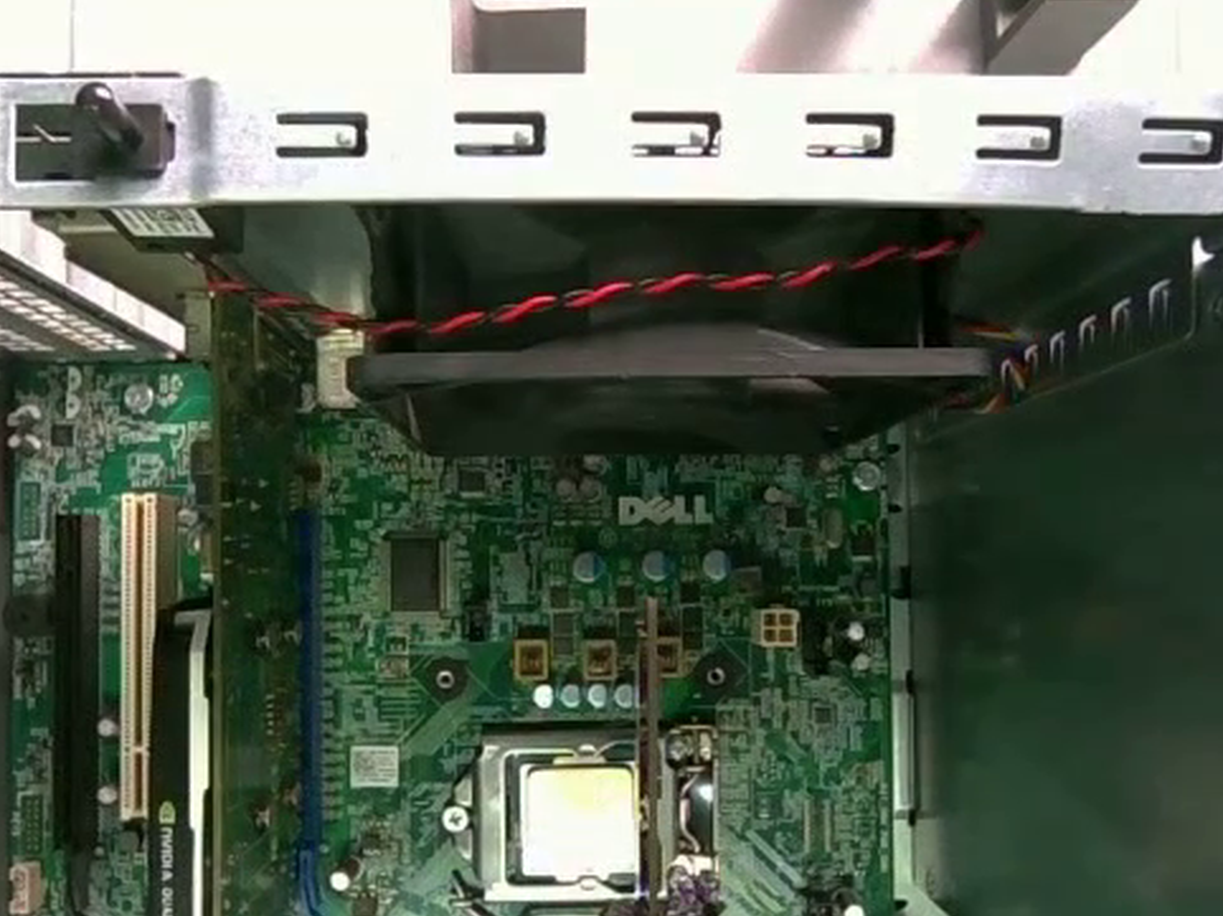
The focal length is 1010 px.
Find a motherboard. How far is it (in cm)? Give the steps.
Position in the image: (371, 711)
Edge pixels: (13, 721), (886, 721)
Apparent span = 886 - 13 = 873 px
Actual span ≈ 24.2 cm
Distance = focal length · actual span / apparent span = 1010 · 24.2 / 873 = 28.0 cm
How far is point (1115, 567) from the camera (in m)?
0.181
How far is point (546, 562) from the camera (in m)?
0.281
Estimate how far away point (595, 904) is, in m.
0.278
